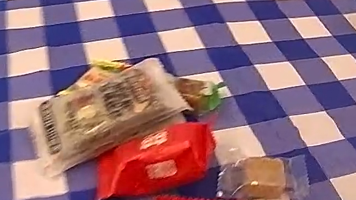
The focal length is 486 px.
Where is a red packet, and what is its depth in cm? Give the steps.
Position in the image: (155, 162)
Opposite edges: (96, 184), (215, 141)
Size in pixels = sqrt((215 - 96)^2 + (184 - 141)^2) = 127 px
Real size ≈ 6.5 cm
Distance from the camera = focal length * real size / size in pixels = 486 * 6.5 / 127 = 24.9 cm
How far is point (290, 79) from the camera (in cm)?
33.2
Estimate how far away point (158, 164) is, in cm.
23.8
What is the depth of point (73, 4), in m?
0.394
